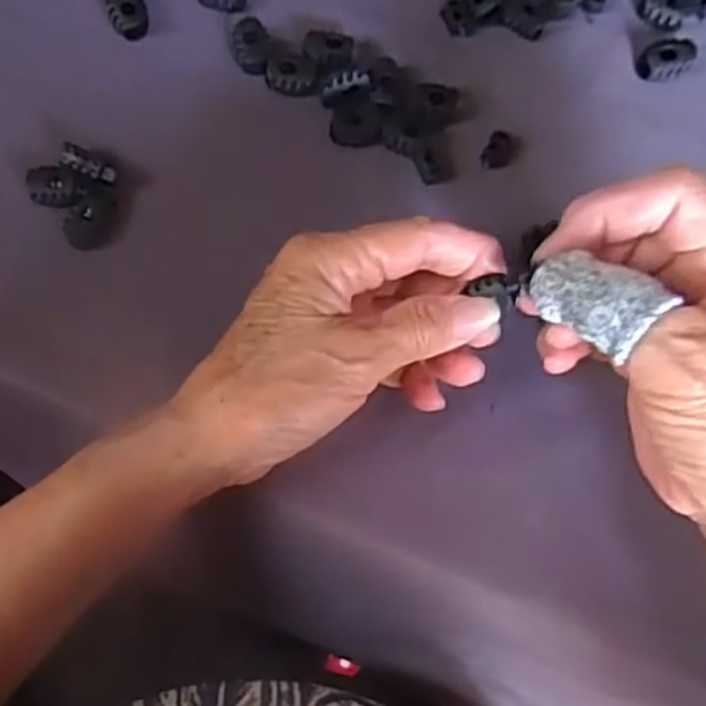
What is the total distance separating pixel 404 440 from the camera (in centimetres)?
33.3

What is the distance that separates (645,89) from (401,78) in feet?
0.36

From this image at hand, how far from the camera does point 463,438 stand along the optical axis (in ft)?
1.11

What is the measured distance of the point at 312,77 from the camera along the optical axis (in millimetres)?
370

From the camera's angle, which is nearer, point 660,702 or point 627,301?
point 627,301

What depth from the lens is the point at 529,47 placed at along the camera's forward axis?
40.3 cm

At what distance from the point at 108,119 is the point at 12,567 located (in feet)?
0.70

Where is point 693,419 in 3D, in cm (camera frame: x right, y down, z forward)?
(10.0, 2.4, 26.0)

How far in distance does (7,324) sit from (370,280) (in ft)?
0.55

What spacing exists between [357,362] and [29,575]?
0.14 meters

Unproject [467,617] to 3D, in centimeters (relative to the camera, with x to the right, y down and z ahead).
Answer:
(5.1, 12.2, 34.5)

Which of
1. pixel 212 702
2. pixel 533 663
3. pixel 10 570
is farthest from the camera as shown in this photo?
pixel 533 663

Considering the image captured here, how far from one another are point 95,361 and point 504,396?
190mm

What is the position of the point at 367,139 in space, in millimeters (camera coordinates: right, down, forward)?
(1, -90, 371)

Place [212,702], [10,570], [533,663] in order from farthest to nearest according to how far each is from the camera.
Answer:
[533,663]
[212,702]
[10,570]

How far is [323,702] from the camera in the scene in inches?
12.79

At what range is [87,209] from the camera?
332 mm

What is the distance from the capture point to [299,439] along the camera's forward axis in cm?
26.8

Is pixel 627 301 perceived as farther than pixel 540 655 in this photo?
No

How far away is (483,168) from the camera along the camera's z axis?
382 millimetres

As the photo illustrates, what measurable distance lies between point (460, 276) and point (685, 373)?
0.09 metres

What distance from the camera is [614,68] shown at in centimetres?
40.8

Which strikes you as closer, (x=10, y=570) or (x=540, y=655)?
(x=10, y=570)
